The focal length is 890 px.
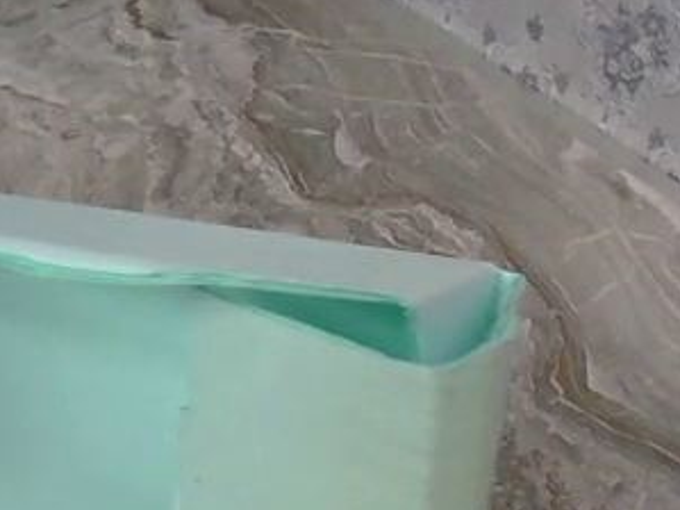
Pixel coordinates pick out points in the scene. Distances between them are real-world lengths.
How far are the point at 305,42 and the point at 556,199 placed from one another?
162 millimetres

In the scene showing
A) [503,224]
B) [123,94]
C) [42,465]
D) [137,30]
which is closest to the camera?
[42,465]

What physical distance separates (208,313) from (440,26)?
1.489ft

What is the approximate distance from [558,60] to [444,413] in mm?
433

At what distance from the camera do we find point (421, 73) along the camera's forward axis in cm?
47.1

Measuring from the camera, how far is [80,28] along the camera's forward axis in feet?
1.533

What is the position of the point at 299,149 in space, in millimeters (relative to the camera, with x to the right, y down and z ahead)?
(-18, -47, 414)

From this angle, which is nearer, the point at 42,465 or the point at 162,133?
the point at 42,465

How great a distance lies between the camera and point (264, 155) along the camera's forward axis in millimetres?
407

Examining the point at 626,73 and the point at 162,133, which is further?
the point at 626,73

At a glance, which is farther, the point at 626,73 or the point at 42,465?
the point at 626,73

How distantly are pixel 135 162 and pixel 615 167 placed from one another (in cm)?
22.4

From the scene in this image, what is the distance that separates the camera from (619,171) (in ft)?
1.400

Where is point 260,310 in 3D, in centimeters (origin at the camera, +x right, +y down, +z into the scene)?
(-0.8, 0.6, 9.3)

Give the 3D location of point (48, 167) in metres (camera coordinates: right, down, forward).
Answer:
(-0.121, -0.036, 0.386)

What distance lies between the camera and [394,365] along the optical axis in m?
0.082

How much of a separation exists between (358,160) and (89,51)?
147 millimetres

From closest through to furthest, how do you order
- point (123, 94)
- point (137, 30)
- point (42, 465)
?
point (42, 465), point (123, 94), point (137, 30)

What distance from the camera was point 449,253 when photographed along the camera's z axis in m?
0.372

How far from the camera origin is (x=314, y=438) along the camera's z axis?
0.294 ft

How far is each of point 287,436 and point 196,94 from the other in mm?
362

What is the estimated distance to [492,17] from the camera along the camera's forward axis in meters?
0.506

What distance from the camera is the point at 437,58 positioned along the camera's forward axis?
48.4 centimetres
